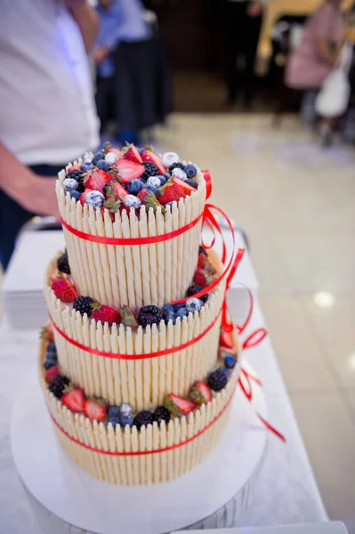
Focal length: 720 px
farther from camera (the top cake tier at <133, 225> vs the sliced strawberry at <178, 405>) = sliced strawberry
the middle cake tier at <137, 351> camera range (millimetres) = 864
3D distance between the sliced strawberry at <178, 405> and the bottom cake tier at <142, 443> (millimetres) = 66
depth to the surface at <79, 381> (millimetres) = 941
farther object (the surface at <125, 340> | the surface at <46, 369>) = surface at <46, 369>
